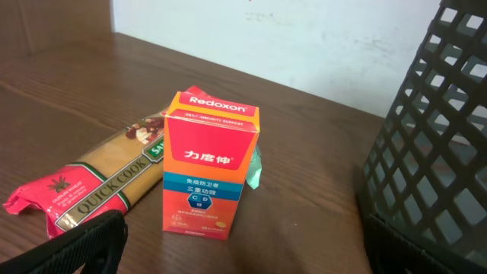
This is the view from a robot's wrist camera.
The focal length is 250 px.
[request] What width must the gripper clear to close on the orange Redoxon box at column 211, row 124?
[reply] 66 millimeters
[request] Depth estimate for the orange Redoxon box at column 211, row 124, please.
[reply] 175 millimeters
